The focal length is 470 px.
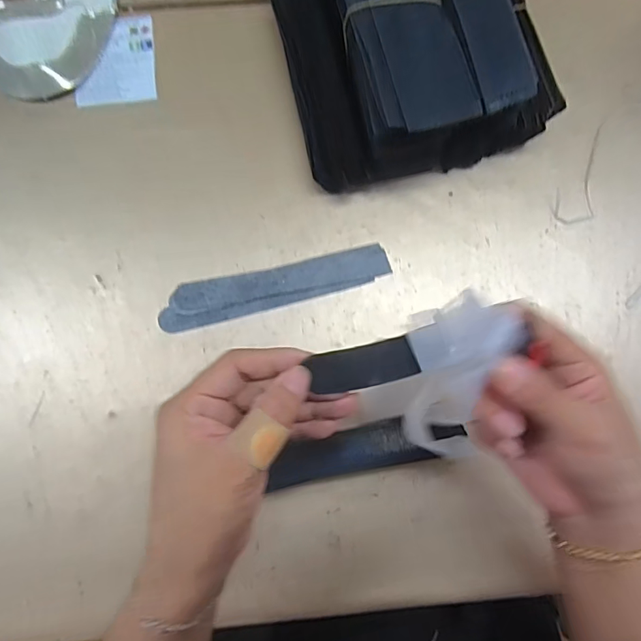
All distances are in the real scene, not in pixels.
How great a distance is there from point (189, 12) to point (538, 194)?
359 millimetres

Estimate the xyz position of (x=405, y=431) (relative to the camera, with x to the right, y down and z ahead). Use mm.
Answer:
(52, 68, 292)

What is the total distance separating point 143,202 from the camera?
1.360 feet

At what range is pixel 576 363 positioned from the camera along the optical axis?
240 millimetres

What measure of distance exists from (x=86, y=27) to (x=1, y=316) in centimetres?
26.9

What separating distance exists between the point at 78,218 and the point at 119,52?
0.161 meters

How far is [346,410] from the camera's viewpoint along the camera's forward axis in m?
0.260

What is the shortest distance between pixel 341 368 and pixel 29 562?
0.296 meters

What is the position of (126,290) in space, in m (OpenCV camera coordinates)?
(-0.161, -0.026, 0.401)

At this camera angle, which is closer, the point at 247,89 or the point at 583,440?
the point at 583,440

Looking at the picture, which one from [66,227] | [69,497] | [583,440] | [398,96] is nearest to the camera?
[583,440]

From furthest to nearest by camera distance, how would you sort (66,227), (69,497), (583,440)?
(66,227)
(69,497)
(583,440)

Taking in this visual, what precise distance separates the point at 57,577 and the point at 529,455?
345mm

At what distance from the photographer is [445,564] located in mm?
361

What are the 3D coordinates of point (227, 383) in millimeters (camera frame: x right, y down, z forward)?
(-46, 31, 240)

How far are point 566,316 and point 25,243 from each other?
461mm

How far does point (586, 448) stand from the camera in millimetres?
236

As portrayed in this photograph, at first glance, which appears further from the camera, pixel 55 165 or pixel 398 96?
pixel 55 165

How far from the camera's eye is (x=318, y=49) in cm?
38.4

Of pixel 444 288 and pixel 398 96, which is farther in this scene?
pixel 444 288

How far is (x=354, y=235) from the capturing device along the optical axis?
0.403 metres

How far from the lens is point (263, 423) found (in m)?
0.221

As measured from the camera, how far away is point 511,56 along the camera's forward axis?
12.83 inches
